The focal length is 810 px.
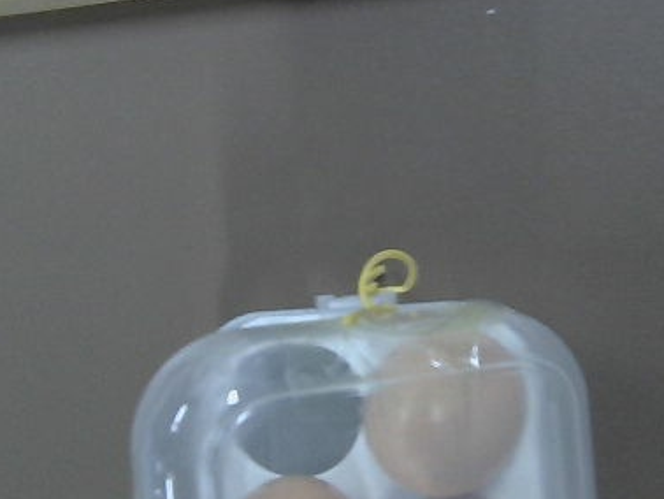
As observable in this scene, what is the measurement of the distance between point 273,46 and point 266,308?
0.088 meters

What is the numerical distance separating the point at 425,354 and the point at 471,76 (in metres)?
0.091

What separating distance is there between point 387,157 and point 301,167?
3.0cm

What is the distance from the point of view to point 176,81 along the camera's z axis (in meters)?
0.288

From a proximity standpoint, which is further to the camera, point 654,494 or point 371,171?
point 371,171

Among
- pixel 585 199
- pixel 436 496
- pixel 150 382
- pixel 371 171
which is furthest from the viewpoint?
pixel 150 382

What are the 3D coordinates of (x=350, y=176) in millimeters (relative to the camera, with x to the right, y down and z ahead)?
(6, -24, 266)

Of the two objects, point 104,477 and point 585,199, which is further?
point 104,477

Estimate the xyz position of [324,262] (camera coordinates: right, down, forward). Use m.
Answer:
(-0.002, 0.004, 0.270)

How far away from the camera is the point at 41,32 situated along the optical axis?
0.307 m

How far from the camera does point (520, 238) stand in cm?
24.7

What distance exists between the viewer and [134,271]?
11.63 inches

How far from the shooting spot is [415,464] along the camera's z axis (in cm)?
21.4

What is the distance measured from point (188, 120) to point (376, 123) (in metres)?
0.068

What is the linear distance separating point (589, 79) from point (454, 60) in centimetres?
4.3

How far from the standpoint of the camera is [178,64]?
11.32 inches

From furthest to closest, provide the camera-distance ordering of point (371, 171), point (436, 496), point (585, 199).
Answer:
point (371, 171) → point (585, 199) → point (436, 496)

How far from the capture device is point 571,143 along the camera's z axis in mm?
241

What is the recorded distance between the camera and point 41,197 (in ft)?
1.012

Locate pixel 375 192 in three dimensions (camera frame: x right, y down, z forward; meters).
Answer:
(0.014, -0.019, 0.264)

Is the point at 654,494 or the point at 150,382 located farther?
the point at 150,382

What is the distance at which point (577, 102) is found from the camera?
240 millimetres

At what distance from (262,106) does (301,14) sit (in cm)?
3.3
